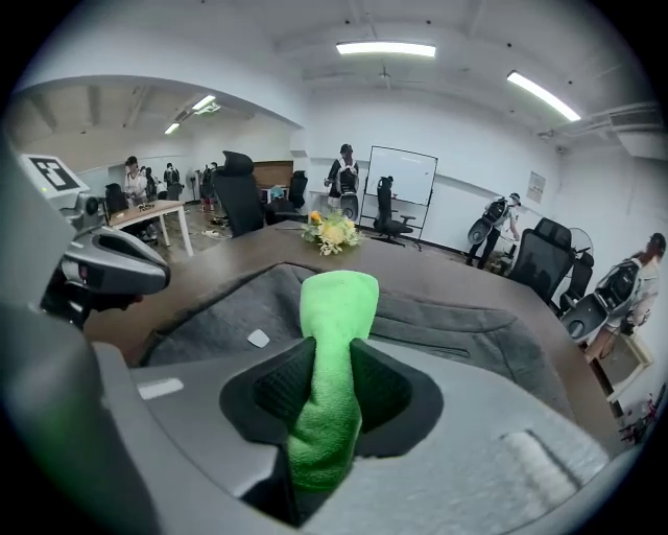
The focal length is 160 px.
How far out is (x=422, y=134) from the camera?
2.182m

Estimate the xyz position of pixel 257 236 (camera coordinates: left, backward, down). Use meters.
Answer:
(0.276, -0.531, -0.087)

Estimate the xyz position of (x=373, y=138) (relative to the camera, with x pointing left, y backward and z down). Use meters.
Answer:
(-0.750, -2.530, -2.345)

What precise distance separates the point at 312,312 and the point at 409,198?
3.040m

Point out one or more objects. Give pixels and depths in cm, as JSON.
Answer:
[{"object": "backpack", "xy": [459, 334], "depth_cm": 15.1}, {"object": "cloth", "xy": [336, 315], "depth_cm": 10.5}]

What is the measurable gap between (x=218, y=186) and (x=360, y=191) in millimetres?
2731

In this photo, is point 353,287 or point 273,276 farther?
point 273,276

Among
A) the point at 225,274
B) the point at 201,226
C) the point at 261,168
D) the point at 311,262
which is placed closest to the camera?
the point at 225,274

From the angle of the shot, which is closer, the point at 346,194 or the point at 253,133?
the point at 346,194

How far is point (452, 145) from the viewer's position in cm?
205.1

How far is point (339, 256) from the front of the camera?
1.500ft

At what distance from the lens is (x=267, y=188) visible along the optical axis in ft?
11.642

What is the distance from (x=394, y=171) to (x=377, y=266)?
9.054 ft

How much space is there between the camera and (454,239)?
271.7 centimetres

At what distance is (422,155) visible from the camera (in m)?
2.186

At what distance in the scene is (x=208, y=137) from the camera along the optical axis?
3.469 meters

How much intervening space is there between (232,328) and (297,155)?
12.736ft

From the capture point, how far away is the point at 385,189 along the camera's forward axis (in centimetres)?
206.5
